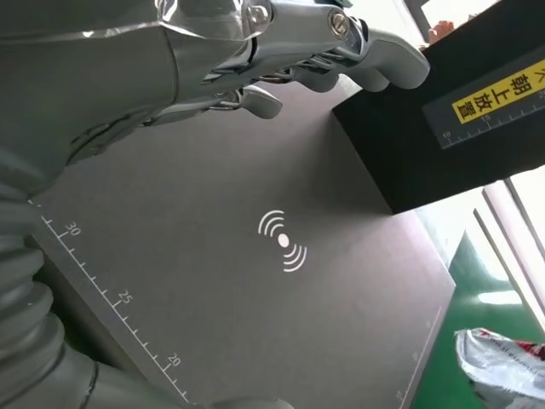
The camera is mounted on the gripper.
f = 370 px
- distance camera pixel [75, 217]
- 202 millimetres
- Straight-line distance, pixel [96, 198] to pixel [164, 377]?
- 105 millimetres
- Distance of pixel [482, 72] from the lens?
- 280 millimetres
- Say the depth of pixel [435, 164].
- 339 millimetres
- i need the depth for pixel [164, 377]
- 203 millimetres
- depth of pixel [215, 331]
- 232 millimetres
- Depth of pixel [516, 70] from the viewer?
- 263 millimetres
